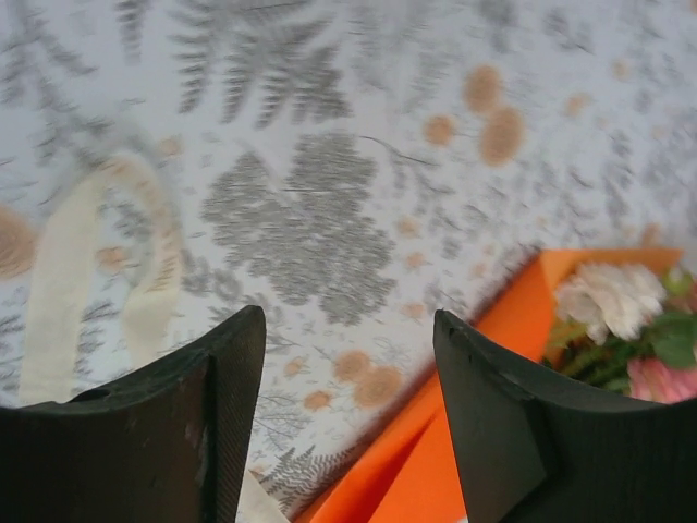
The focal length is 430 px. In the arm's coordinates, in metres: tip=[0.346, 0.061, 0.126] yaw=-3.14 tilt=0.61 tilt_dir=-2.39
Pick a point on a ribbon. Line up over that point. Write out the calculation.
Ribbon: pixel (66, 294)
Where the gripper would land: (254, 211)
Offset right in the picture ~ -0.103 m
Offset up in the picture ~ -0.030 m
Picture right, in the arm's axes = (cos(yaw), sin(yaw)) = (cos(-3.14), sin(-3.14)) = (-1.000, -0.002)
Picture up, in the arm's axes = (-sin(yaw), cos(yaw)) = (0.002, -1.000)
Move = offset right * picture right + offset up * picture up = -0.103 * (-1.000, -0.002) + (-0.030) * (0.002, -1.000) = (0.103, 0.030) m
New position = tip + move = (0.346, 0.061) + (0.103, 0.030) = (0.449, 0.091) m
Distance to move = sqrt(0.103**2 + 0.030**2) = 0.107 m
Lined up before the move (within 0.02 m)? 0.107 >= 0.02, so no
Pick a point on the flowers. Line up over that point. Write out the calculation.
Flowers: pixel (621, 311)
Where the gripper would land: (254, 211)
Offset right in the picture ~ 0.306 m
Offset up in the picture ~ -0.128 m
Picture right, in the arm's axes = (cos(yaw), sin(yaw)) = (cos(-3.14), sin(-3.14)) = (-1.000, -0.002)
Picture up, in the arm's axes = (-sin(yaw), cos(yaw)) = (0.002, -1.000)
Move = offset right * picture right + offset up * picture up = 0.306 * (-1.000, -0.002) + (-0.128) * (0.002, -1.000) = (-0.306, 0.127) m
New position = tip + move = (0.346, 0.061) + (-0.306, 0.127) = (0.040, 0.188) m
Distance to move = sqrt((-0.306)**2 + 0.127**2) = 0.331 m
Lined up before the move (within 0.02 m)? 0.331 >= 0.02, so no
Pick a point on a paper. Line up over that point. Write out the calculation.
Paper: pixel (433, 471)
Where the gripper would land: (254, 211)
Offset right in the picture ~ 0.127 m
Offset up in the picture ~ -0.256 m
Picture right, in the arm's axes = (cos(yaw), sin(yaw)) = (cos(-3.14), sin(-3.14)) = (-1.000, -0.002)
Picture up, in the arm's axes = (-sin(yaw), cos(yaw)) = (0.002, -1.000)
Move = offset right * picture right + offset up * picture up = 0.127 * (-1.000, -0.002) + (-0.256) * (0.002, -1.000) = (-0.128, 0.256) m
New position = tip + move = (0.346, 0.061) + (-0.128, 0.256) = (0.218, 0.317) m
Distance to move = sqrt((-0.128)**2 + 0.256**2) = 0.286 m
Lined up before the move (within 0.02 m)? 0.286 >= 0.02, so no
